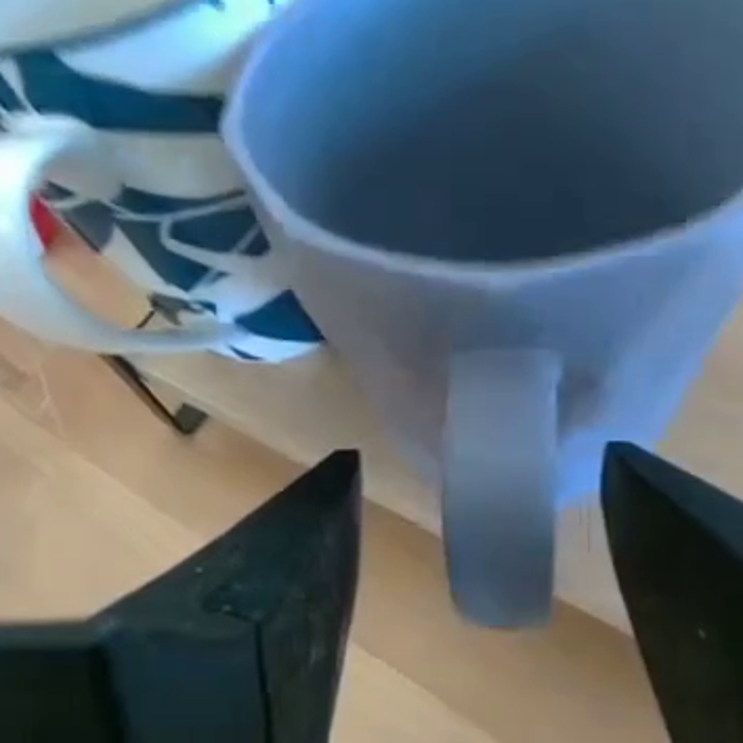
pointing at the white handle at 1,168: required horizontal and vertical move
In centimeters, please. Digits only. Count right and up as positive.

-7.9, 4.7

In which lateral direction, left or right, does the blue mug at 85,70 sit relative to the gripper?

left

how far left right up down to get on the lavender mug at 523,152
In centimeters, please. Digits only. Count right and up as positive.

1.2, 4.7

